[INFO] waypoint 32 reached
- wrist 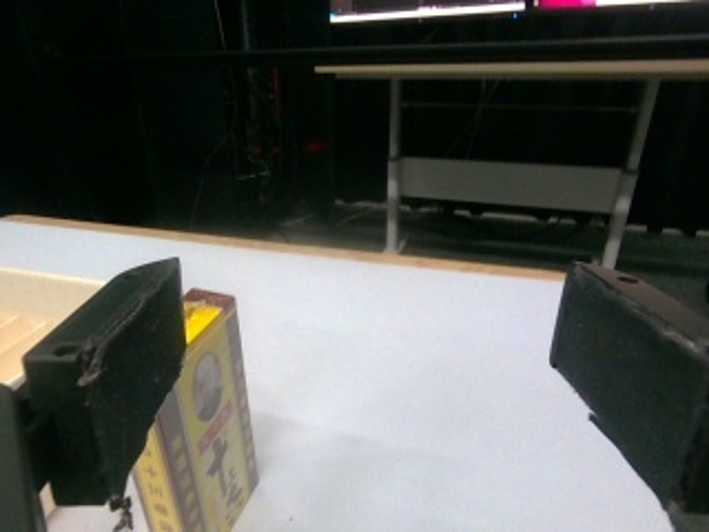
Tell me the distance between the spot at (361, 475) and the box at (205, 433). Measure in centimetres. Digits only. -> 10.6
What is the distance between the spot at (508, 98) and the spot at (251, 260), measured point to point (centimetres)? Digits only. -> 135.7
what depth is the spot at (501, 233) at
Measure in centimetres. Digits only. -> 200.9
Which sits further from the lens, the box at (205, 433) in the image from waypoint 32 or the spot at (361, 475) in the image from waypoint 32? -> spot at (361, 475) in the image from waypoint 32
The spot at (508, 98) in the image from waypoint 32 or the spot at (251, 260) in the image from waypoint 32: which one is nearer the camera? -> spot at (251, 260) in the image from waypoint 32
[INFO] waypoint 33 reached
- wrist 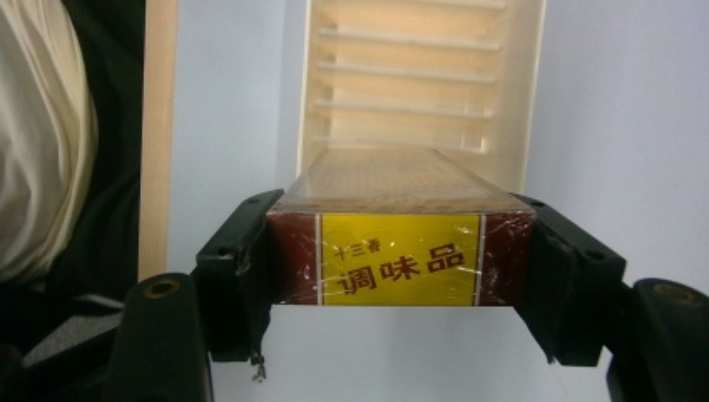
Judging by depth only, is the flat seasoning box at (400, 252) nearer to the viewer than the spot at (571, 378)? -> Yes
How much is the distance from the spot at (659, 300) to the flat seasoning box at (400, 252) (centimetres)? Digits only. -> 4.7
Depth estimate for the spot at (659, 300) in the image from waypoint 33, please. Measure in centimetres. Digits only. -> 6.3
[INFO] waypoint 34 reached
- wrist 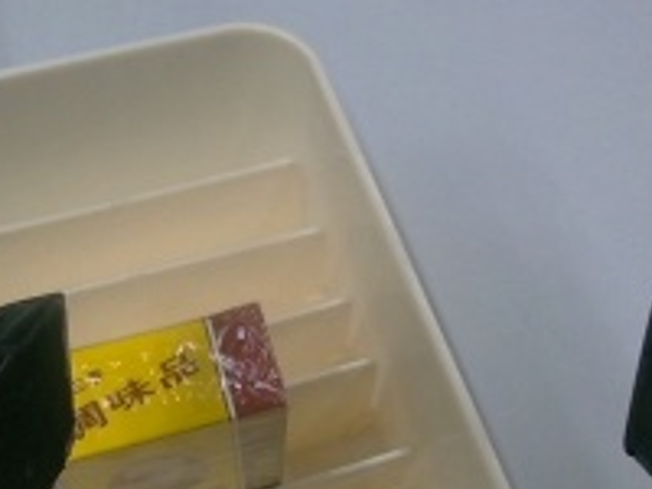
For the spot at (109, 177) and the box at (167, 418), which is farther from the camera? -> spot at (109, 177)
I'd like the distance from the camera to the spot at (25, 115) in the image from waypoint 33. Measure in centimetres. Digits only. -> 29.4
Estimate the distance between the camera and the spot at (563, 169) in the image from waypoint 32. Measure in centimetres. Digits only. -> 155.6
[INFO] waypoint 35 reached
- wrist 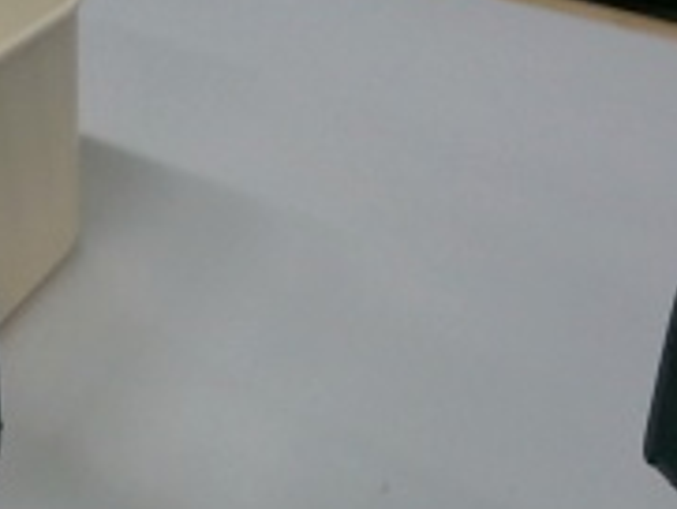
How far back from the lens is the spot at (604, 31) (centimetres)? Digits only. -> 40.5
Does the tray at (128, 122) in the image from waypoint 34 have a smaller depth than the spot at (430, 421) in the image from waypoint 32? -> Yes
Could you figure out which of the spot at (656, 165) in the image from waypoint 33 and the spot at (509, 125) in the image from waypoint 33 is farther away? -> spot at (656, 165) in the image from waypoint 33
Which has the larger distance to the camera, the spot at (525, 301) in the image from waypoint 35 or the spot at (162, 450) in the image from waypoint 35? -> spot at (525, 301) in the image from waypoint 35
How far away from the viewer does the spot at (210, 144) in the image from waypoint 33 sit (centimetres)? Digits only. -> 30.6
